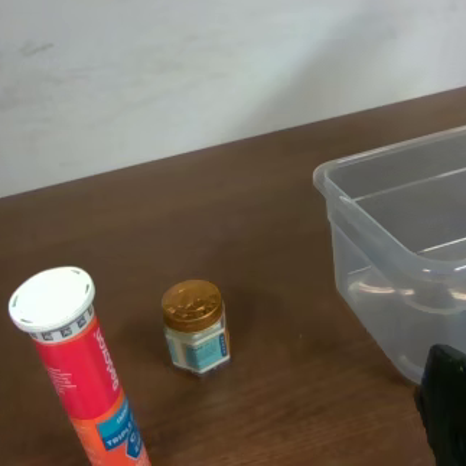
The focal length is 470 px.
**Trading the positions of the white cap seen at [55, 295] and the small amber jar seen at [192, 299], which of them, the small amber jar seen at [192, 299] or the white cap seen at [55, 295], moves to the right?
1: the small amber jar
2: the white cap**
2

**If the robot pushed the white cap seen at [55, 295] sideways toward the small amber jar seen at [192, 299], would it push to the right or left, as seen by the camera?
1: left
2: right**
2

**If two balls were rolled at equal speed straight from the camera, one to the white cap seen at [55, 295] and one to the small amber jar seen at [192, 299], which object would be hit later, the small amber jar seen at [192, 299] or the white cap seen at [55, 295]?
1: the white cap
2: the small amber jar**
2

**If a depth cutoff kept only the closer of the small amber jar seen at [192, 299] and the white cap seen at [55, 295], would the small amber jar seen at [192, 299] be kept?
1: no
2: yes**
1

